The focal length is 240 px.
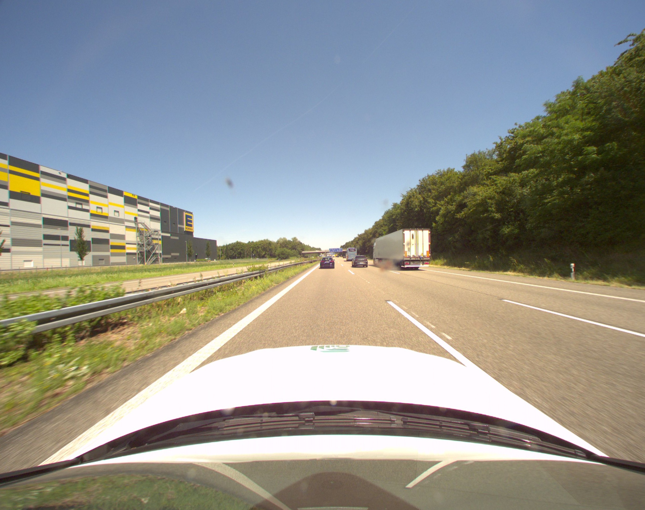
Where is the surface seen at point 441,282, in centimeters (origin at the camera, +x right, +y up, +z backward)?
(619, -153, -1302)

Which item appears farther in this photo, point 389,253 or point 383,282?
point 389,253

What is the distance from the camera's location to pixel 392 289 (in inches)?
422

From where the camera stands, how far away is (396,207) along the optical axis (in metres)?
64.6

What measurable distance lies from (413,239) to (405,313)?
17046 mm

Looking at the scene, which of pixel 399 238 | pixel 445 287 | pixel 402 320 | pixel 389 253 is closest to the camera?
pixel 402 320

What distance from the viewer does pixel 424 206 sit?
150ft

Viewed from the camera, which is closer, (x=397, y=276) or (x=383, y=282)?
(x=383, y=282)

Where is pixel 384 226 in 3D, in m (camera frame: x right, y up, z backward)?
(18.89, 8.82, -79.54)

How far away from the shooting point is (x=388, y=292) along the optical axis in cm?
973

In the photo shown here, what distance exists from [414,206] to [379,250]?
17.7 m

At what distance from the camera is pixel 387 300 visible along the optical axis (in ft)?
26.8

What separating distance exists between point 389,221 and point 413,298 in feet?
201

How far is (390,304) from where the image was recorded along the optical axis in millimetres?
7335

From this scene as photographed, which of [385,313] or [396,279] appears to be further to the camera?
[396,279]

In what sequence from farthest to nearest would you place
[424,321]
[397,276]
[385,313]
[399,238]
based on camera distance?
1. [399,238]
2. [397,276]
3. [385,313]
4. [424,321]

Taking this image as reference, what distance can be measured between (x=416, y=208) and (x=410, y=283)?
36.8 m

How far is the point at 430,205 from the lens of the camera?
42582mm

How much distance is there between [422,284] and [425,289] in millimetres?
2150

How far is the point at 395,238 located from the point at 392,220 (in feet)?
136

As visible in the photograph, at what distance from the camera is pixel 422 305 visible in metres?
7.10

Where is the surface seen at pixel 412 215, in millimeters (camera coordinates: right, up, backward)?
(16563, 7360, -46658)

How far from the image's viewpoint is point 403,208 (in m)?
59.3
